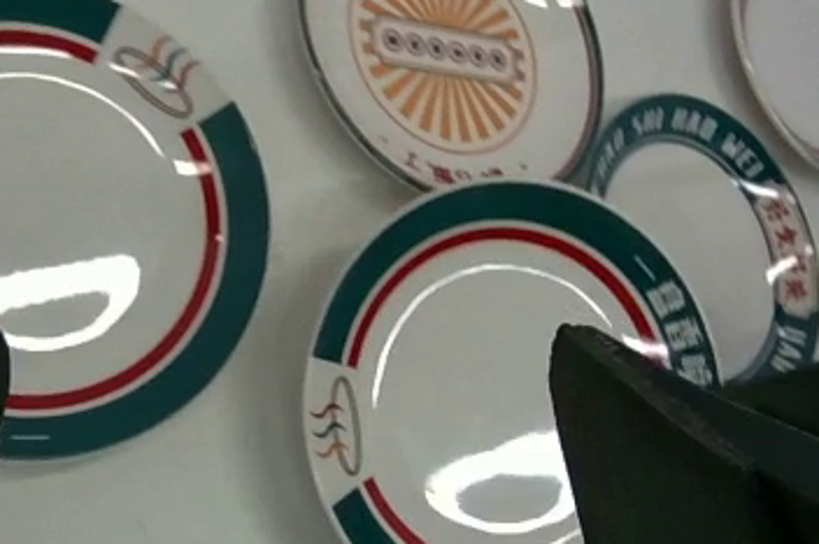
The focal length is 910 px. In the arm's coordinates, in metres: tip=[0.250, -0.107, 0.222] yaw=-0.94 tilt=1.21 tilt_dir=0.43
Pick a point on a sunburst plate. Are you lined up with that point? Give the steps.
Sunburst plate: at (445, 22)
Where the gripper would land if it went straight down: (26, 430)
Error right in the picture ≈ 0.205 m
Error up in the picture ≈ 0.224 m
Picture right, in the arm's axes = (cos(yaw), sin(yaw)) = (cos(-0.94), sin(-0.94)) = (0.590, -0.808)
Picture up, in the arm's axes = (-sin(yaw), cos(yaw)) = (0.808, 0.590)
Move = error right * picture right + error up * picture up = 0.205 * (0.590, -0.808) + 0.224 * (0.808, 0.590) = (0.302, -0.033) m
Goal = tip + move = (0.250, -0.107) + (0.302, -0.033) = (0.552, -0.140) m
Distance to move = sqrt(0.302^2 + (-0.033)^2) = 0.304 m
Lined up (within 0.02 m)? 0.304 >= 0.02, so no
